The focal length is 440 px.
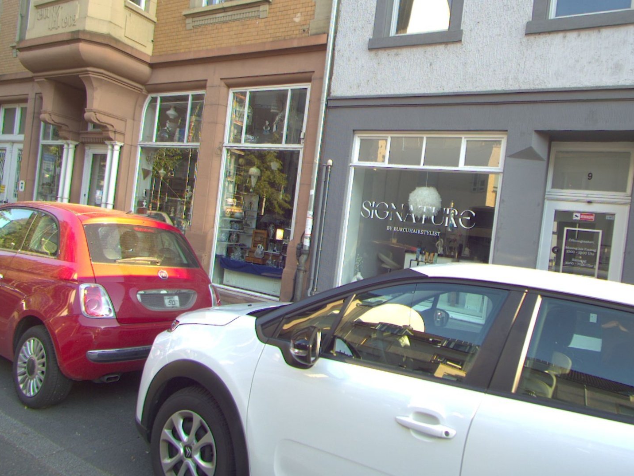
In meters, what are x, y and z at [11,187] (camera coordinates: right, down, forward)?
(-8.47, -1.34, 13.14)

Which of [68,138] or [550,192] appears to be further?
[68,138]

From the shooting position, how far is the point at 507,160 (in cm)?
558

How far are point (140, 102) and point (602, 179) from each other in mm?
9020

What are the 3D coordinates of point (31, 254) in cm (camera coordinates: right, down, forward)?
(-234, 13, 387)

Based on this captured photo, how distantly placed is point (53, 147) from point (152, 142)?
4110 millimetres

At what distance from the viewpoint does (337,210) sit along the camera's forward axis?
6.98m

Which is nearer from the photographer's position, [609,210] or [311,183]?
[609,210]

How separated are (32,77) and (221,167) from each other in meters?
6.99

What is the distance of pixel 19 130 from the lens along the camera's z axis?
13163 mm

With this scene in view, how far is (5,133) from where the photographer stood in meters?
13.8

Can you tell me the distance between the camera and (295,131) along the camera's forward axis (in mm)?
7998

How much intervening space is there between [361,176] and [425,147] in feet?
4.43

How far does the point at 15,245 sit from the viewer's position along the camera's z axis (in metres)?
4.03

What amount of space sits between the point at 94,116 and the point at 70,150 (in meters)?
1.82

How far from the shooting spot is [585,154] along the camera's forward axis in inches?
224

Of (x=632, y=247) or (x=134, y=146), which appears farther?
(x=134, y=146)

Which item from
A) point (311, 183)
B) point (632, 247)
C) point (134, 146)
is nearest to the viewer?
point (632, 247)

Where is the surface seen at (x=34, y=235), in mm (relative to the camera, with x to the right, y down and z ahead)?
(-2373, -16, 3961)

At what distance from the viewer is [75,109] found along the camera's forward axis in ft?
34.7

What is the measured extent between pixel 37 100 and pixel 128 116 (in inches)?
161

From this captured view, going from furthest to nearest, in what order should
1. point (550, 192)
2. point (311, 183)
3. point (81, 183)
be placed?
1. point (81, 183)
2. point (311, 183)
3. point (550, 192)

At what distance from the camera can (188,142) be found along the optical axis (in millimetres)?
9380
